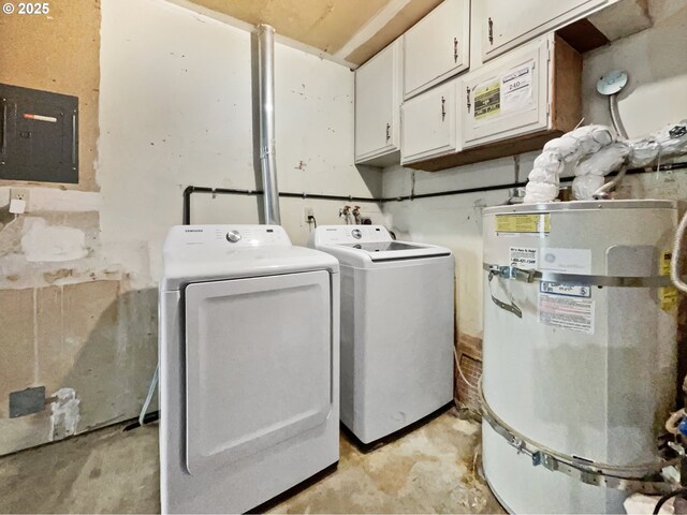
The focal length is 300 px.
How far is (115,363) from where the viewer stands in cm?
182

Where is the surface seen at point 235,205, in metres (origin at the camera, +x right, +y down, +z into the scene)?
(-0.77, -0.37, 2.15)

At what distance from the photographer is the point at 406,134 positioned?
2078mm

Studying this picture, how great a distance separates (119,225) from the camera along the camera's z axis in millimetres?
1797

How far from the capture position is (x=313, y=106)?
242cm

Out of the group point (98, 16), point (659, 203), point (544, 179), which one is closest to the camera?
point (659, 203)

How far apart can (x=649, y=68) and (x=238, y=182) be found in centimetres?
226

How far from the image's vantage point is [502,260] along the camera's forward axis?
123cm

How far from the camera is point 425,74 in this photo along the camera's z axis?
6.29 ft

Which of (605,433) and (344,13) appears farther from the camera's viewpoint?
(344,13)

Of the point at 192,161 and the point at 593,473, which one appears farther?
the point at 192,161

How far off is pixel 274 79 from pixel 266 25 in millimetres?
345

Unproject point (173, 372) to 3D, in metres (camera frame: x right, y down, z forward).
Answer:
(-0.60, 0.41, 1.07)

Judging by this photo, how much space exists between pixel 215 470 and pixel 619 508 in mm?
1430

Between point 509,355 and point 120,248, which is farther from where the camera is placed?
point 120,248

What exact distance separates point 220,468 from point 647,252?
1691 mm

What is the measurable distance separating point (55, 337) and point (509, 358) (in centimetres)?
231

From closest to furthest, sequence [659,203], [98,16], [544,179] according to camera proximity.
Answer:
[659,203]
[544,179]
[98,16]

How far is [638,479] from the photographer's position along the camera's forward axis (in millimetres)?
996

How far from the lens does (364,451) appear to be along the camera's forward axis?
163 cm

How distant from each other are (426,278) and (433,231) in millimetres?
658

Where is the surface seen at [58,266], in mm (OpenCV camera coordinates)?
(-1567, 50, 1665)

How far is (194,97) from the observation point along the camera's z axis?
1.99 m
